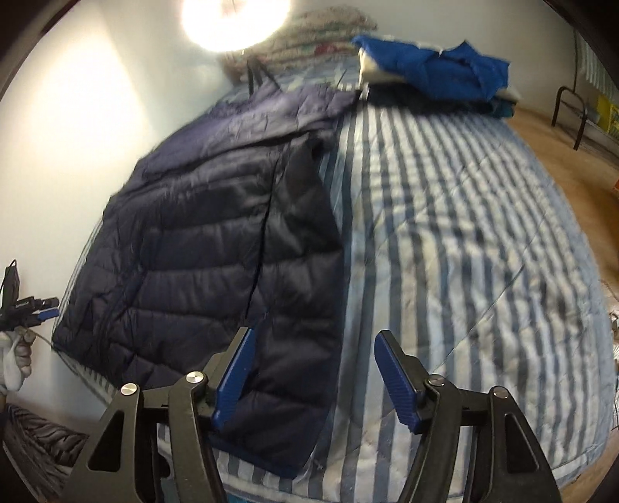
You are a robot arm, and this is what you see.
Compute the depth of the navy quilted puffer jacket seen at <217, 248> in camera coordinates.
236 millimeters.
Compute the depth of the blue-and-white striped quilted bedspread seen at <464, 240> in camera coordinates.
186 millimeters.
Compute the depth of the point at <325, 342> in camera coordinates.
162 millimeters.
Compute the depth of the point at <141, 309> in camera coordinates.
219 millimeters.
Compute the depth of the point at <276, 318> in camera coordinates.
179 millimeters.
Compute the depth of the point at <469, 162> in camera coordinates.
241 millimeters.
